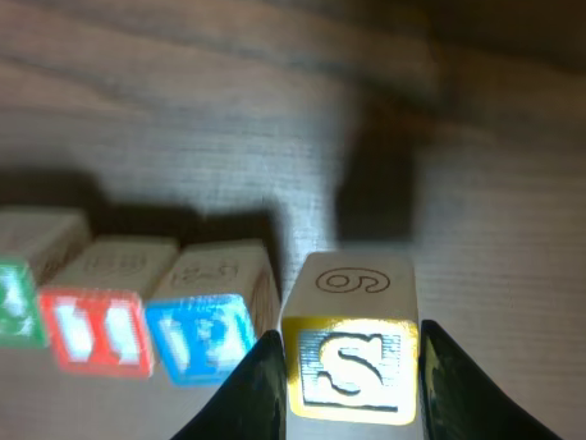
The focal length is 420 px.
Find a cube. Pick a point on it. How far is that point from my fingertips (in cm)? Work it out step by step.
Where the fingertips would meet: at (339, 361), depth ≈ 9.5 cm
Cube: at (351, 308), depth ≈ 9.0 cm
Forward = object depth − fingertip depth = 9.0 − 9.5 = -0.5 cm
Right of the fingertips ≈ 0.3 cm
Down from the fingertips ≈ -1.3 cm
Total distance = √(forward² + right² + down²) = √((-0.5)² + 0.3² + (-1.3)²) = 1.4 cm
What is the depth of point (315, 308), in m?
0.091
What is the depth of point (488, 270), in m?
0.139
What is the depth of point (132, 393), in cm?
17.3
